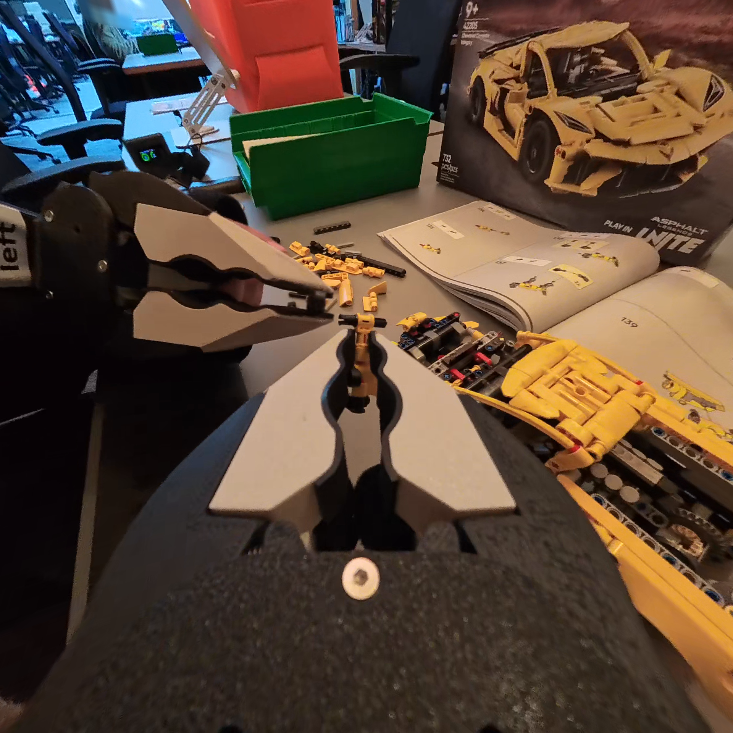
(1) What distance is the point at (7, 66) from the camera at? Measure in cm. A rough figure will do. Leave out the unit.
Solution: 380
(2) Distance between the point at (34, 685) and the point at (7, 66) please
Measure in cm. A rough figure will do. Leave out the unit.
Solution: 682
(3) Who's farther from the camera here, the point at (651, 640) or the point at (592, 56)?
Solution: point at (592, 56)
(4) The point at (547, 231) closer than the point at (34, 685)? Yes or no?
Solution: no
